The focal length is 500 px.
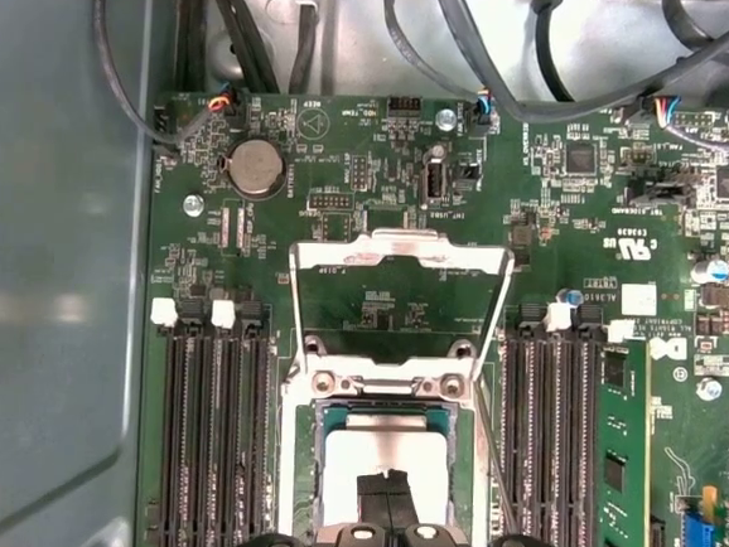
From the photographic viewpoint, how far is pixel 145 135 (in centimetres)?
18.3

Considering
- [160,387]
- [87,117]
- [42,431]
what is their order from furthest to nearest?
[160,387] → [87,117] → [42,431]

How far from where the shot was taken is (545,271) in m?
0.189

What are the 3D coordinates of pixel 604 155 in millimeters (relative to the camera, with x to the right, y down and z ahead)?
(92, -45, 193)

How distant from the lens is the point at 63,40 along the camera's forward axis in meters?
0.135

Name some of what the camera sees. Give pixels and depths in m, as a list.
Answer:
- cpu (370, 454): 0.173 m

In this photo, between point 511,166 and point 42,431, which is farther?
point 511,166

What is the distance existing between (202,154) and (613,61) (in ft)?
0.565

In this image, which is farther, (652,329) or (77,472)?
(652,329)

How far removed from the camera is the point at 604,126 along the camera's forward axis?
0.194 m

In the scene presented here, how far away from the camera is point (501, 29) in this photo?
21.0 cm

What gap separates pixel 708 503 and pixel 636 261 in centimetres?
8.9

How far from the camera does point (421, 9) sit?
0.212 metres

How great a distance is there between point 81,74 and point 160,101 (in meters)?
0.046

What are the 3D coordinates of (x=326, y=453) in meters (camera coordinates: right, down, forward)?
(-0.014, 0.063, 0.174)

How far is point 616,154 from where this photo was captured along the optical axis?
0.635 feet

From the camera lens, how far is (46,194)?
12.8 centimetres

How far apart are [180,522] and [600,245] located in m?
0.186
